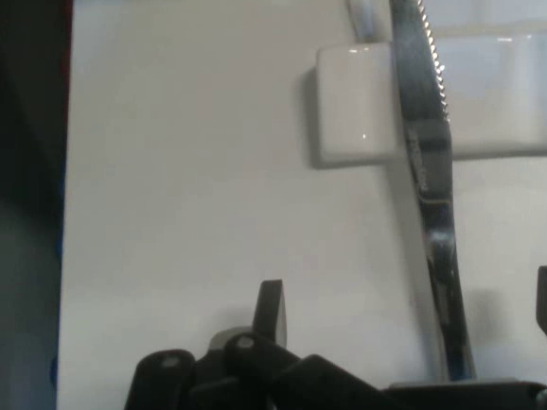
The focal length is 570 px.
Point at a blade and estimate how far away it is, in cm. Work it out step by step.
Pixel: (419, 69)
Endpoints: (412, 175), (452, 170)
Size in the image = sqrt((452 - 412)^2 + (175 - 170)^2) = 40 px
Actual size: about 1.5 cm
Distance from the camera = focal length * actual size / size in the image = 570 * 1.5 / 40 = 21.4 cm
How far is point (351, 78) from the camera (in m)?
0.224
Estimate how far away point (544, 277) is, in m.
0.165
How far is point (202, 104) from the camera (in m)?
0.249
